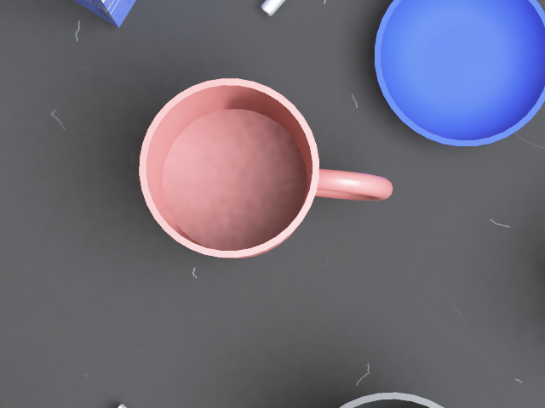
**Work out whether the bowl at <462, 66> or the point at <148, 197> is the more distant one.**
bowl at <462, 66>

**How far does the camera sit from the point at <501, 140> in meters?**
0.721

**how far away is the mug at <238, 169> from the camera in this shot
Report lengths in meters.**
0.716

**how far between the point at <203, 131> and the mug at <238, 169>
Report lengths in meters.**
0.026

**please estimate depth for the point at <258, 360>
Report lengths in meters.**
0.716

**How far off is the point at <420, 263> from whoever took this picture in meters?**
0.718

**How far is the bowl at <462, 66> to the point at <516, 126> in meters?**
0.045

